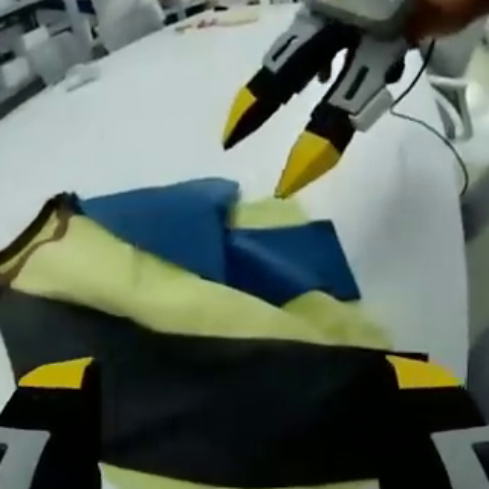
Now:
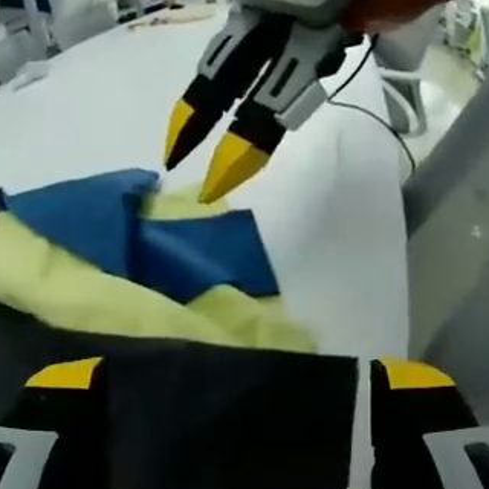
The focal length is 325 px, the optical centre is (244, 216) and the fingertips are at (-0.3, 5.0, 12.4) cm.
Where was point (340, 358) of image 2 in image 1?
[413, 354]
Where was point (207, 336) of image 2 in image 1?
[303, 336]
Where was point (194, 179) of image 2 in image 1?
[269, 178]
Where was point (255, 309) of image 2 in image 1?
[342, 311]
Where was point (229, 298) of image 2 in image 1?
[321, 302]
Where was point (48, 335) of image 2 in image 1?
[144, 338]
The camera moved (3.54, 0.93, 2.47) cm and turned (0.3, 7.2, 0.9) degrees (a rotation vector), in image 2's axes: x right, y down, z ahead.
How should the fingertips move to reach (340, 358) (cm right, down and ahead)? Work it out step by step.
Match in image 1: (413, 354)
Lens distortion: too large to triangulate
Depth ~ 17.6 cm
Right of the camera ~ 5.8 cm
Down from the camera ~ 8.5 cm
Offset = (right, down, depth) - fingertips = (5.8, 8.5, 17.6) - (-0.3, 5.0, 12.4) = (6.1, 3.5, 5.2) cm
Between the fingers? no
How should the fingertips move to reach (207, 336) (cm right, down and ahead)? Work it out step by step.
Match in image 1: (303, 336)
Lens distortion: too large to triangulate
Depth ~ 18.8 cm
Right of the camera ~ -2.3 cm
Down from the camera ~ 7.3 cm
Offset = (right, down, depth) - fingertips = (-2.3, 7.3, 18.8) - (-0.3, 5.0, 12.4) = (-2.0, 2.3, 6.4) cm
Between the fingers? no
